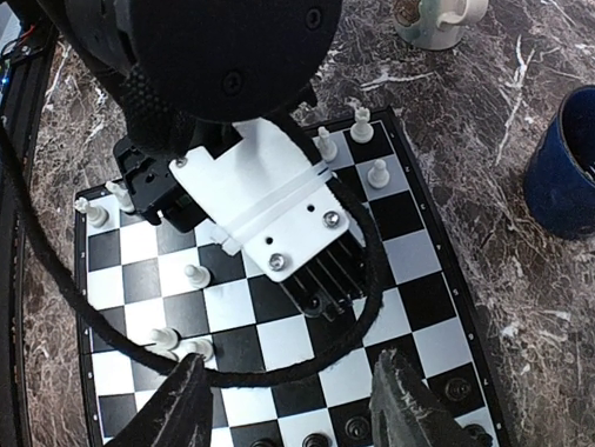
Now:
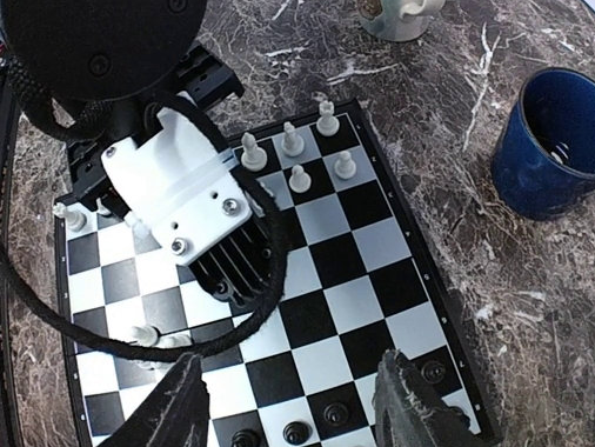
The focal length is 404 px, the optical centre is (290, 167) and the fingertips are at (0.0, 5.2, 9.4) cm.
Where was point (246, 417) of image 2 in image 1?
[265, 426]
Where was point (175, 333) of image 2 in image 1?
[196, 338]
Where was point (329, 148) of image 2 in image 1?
[363, 156]
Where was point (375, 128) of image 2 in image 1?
[409, 137]
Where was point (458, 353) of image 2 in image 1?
[482, 370]
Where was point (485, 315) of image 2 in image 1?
[510, 333]
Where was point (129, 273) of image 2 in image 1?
[151, 273]
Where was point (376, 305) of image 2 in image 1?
[404, 318]
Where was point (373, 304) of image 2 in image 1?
[401, 317]
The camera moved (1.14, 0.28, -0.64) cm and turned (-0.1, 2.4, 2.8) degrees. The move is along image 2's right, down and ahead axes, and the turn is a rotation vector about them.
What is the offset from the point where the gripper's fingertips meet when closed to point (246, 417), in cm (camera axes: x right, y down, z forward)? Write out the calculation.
Same point in image 1: (265, 426)
Lens distortion: too large to triangulate
Estimated depth ≈ 22.0 cm
Right of the camera ≈ -2.8 cm
Down from the camera ≈ 15.7 cm
Offset = (right, down, depth) − fingertips = (-2.8, 15.7, 22.0) − (0.0, 5.2, 9.4) = (-2.8, 10.5, 12.6) cm
If I closed now, would that point be between the fingertips? no
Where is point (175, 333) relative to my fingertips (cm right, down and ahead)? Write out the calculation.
Same point in image 1: (196, 338)
Lens distortion: too large to triangulate
Estimated depth ≈ 25.2 cm
Right of the camera ≈ -7.8 cm
Down from the camera ≈ 11.3 cm
Offset = (right, down, depth) − fingertips = (-7.8, 11.3, 25.2) − (0.0, 5.2, 9.4) = (-7.8, 6.1, 15.8) cm
If I closed now, would that point be between the fingertips? no
